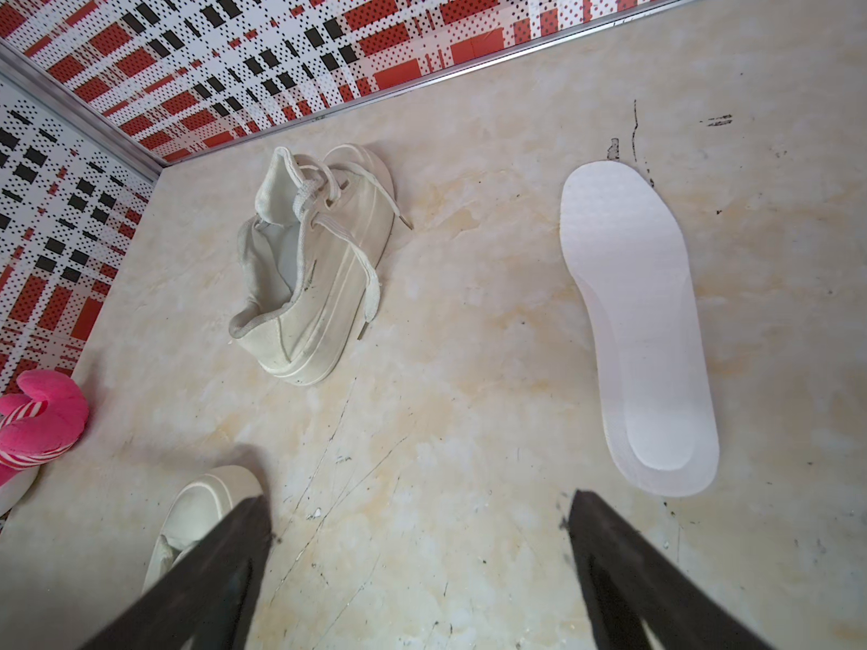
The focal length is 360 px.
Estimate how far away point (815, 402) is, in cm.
21.1
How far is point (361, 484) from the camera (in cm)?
30.4
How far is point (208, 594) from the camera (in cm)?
7.2
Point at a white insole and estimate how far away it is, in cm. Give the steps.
Pixel: (622, 240)
Endpoints: (603, 161), (682, 495)
Span in the image = √((682 − 603)² + (495 − 161)²) = 343 px
Actual span ≈ 24.7 cm
Distance = focal length × actual span / span in the image = 360 × 24.7 / 343 = 25.9 cm
